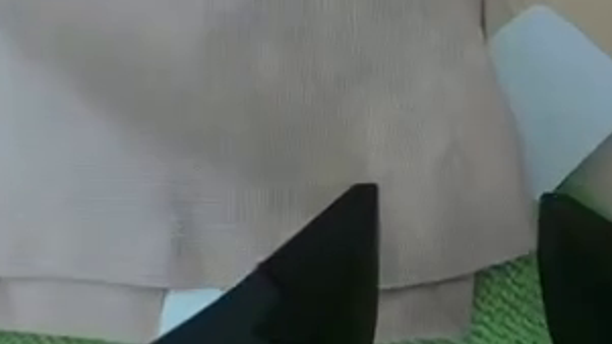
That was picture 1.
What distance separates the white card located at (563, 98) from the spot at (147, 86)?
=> I get 98 millimetres.
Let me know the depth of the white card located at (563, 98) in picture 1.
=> The camera is 148 millimetres from the white card located at (563, 98) in picture 1.
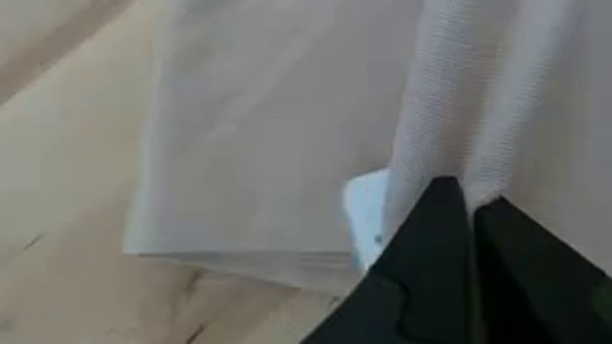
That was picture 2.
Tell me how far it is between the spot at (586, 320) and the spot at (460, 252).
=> roughly 19 millimetres
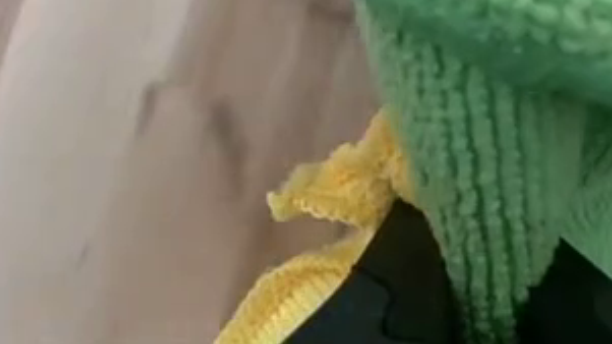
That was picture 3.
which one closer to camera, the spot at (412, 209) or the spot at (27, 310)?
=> That's the spot at (412, 209).
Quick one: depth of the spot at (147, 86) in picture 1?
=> That's 158 millimetres.
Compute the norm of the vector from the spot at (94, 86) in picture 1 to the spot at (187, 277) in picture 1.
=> Straight line: 49 millimetres.
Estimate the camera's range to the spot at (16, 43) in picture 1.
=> Roughly 163 millimetres from the viewpoint.
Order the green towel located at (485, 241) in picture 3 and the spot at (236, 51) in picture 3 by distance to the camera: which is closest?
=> The green towel located at (485, 241) in picture 3 sits closer.
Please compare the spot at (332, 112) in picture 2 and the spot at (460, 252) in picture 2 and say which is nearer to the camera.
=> It looks like the spot at (460, 252) in picture 2 is nearer.
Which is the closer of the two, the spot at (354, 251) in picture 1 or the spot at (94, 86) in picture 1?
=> The spot at (354, 251) in picture 1 is the nearer one.
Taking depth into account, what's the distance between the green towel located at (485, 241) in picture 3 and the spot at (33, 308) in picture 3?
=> That's roughly 174 millimetres.
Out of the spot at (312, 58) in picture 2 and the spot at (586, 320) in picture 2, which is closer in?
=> The spot at (586, 320) in picture 2 is the nearer one.
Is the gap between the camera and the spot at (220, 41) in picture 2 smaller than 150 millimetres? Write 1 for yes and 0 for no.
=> 0
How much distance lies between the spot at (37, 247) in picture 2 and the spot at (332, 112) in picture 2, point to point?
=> Approximately 97 millimetres.
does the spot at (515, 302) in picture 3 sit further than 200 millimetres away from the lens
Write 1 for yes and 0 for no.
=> 0
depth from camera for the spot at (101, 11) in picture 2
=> Close to 212 millimetres.
